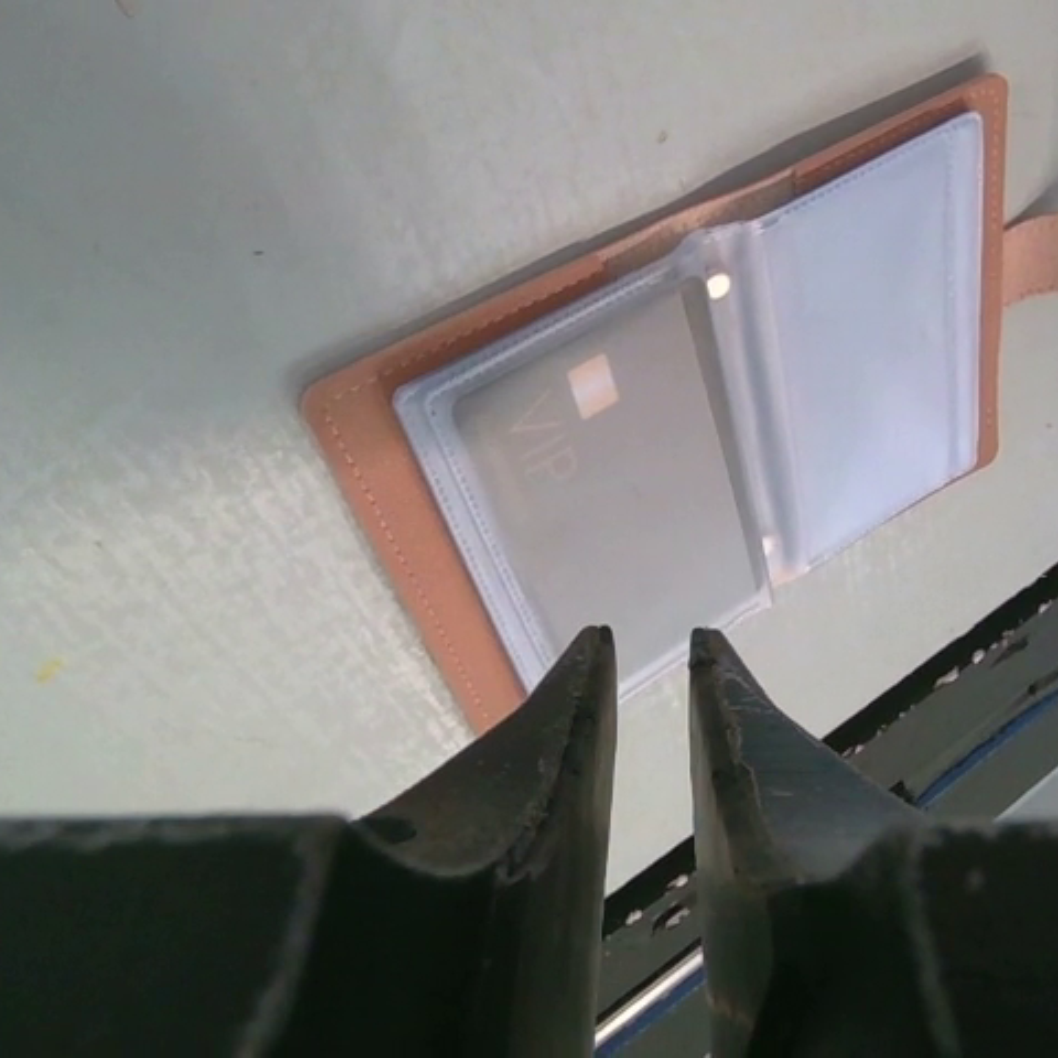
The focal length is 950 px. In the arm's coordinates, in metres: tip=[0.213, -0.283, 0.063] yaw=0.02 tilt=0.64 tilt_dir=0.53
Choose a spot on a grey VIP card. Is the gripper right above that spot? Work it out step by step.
Grey VIP card: at (594, 441)
Spot straight below the gripper: (511, 506)
Offset right in the picture ≈ 0.018 m
Offset up in the picture ≈ 0.010 m
Picture right, in the arm's axes = (cos(yaw), sin(yaw)) = (cos(0.02), sin(0.02)) = (1.000, 0.020)
Picture up, in the arm's axes = (-sin(yaw), cos(yaw)) = (-0.020, 1.000)
Move = offset right × picture right + offset up × picture up = 0.018 × (1.000, 0.020) + 0.010 × (-0.020, 1.000) = (0.018, 0.010) m
Goal = tip + move = (0.213, -0.283) + (0.018, 0.010) = (0.231, -0.273) m
Distance to move = √(0.018² + 0.010²) = 0.021 m
Lined up (within 0.02 m)? 0.021 ≥ 0.02, so no
